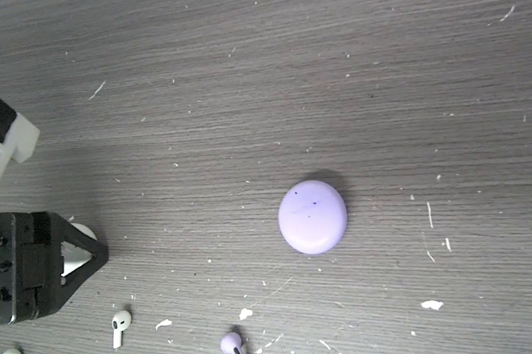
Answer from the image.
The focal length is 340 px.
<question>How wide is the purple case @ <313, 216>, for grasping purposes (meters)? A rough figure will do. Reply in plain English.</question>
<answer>The span of the purple case @ <313, 216> from edge to edge is 0.05 meters.</answer>
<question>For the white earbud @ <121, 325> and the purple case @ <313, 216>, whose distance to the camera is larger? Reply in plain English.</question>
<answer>Out of the white earbud @ <121, 325> and the purple case @ <313, 216>, the one further from the camera is the white earbud.</answer>
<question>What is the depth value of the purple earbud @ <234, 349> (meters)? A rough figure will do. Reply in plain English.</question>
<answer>The purple earbud @ <234, 349> is at a depth of 0.26 meters.</answer>
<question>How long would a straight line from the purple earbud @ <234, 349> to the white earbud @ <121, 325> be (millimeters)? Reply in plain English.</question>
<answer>The direct distance between the purple earbud @ <234, 349> and the white earbud @ <121, 325> works out to 105 millimeters.</answer>
